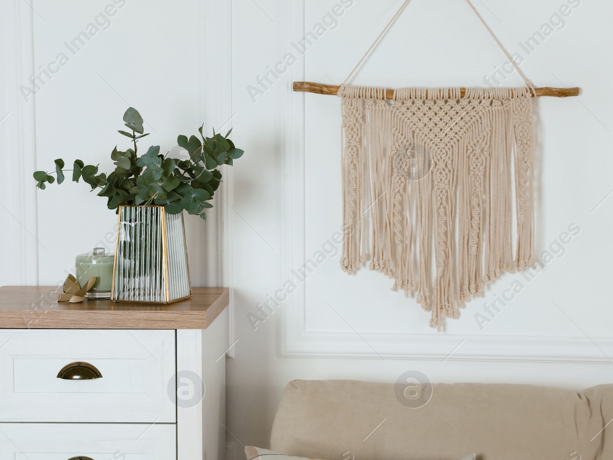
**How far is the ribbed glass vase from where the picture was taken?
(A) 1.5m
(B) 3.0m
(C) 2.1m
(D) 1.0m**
(A) 1.5m

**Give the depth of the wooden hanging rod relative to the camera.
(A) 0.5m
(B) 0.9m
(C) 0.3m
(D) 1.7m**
(D) 1.7m

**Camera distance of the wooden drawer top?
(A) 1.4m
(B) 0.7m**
(A) 1.4m

